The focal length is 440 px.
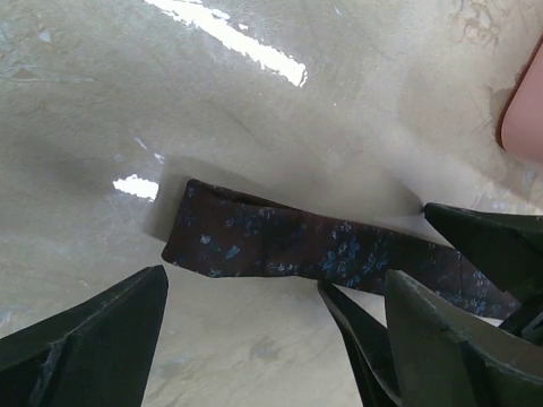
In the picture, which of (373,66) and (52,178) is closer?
(52,178)

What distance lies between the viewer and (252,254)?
0.685 feet

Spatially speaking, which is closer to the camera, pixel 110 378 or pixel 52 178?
pixel 110 378

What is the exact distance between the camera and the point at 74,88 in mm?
162

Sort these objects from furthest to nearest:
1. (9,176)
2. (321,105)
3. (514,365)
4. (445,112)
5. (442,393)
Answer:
1. (445,112)
2. (321,105)
3. (9,176)
4. (442,393)
5. (514,365)

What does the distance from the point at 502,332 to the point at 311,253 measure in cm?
14.6

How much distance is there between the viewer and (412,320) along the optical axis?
110 mm

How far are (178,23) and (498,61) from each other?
20.0 cm

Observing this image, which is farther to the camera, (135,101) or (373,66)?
(373,66)

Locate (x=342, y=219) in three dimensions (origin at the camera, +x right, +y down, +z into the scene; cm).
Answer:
(3.9, 0.9, 24.3)

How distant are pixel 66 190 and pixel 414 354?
0.139 metres

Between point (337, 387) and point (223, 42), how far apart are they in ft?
0.797

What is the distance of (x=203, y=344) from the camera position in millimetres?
235

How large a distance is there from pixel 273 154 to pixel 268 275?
60 mm

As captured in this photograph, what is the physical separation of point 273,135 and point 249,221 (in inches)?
1.66

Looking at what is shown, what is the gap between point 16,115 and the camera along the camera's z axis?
0.157 meters

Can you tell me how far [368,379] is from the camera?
0.745 feet

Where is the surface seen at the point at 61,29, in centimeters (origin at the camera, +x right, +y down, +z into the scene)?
(-7.1, -5.9, 15.3)

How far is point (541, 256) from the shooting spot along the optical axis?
211 millimetres

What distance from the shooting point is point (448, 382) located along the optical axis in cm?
8.4

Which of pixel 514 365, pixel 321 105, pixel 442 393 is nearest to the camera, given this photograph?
pixel 514 365

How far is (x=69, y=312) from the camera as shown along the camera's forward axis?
0.103m

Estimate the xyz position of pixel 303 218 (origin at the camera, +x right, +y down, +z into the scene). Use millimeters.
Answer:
(17, 8, 222)
